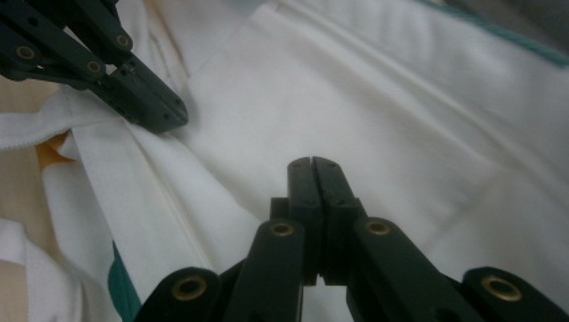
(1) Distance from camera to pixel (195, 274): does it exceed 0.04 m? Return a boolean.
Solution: true
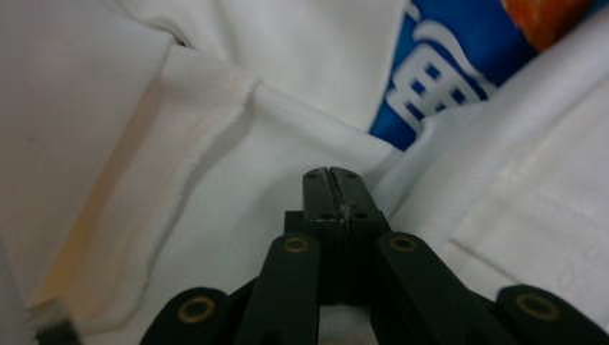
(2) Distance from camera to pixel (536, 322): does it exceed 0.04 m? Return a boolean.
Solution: true
